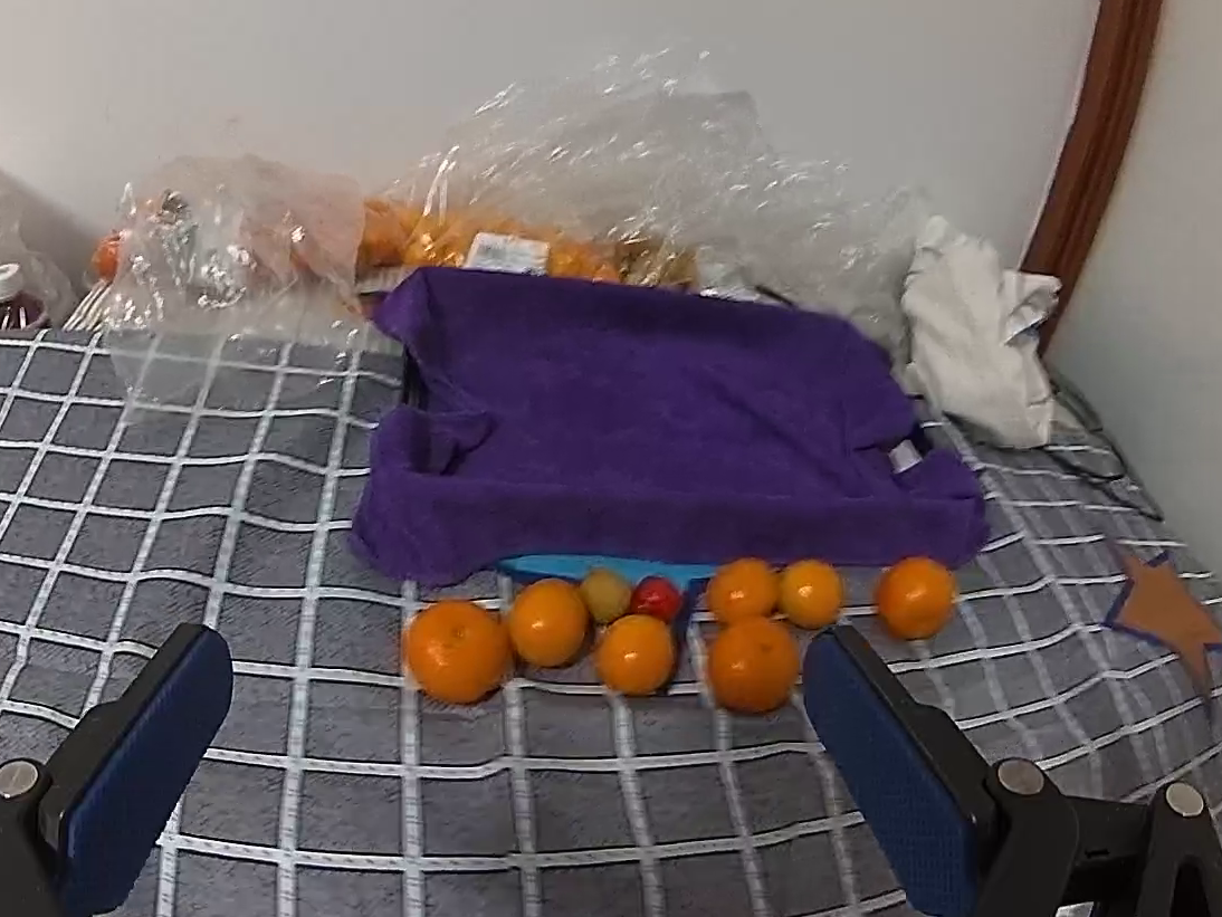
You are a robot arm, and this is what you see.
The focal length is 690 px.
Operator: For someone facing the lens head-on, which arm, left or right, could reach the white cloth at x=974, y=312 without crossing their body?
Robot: Left
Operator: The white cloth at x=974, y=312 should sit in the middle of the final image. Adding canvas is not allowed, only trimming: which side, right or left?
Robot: Left
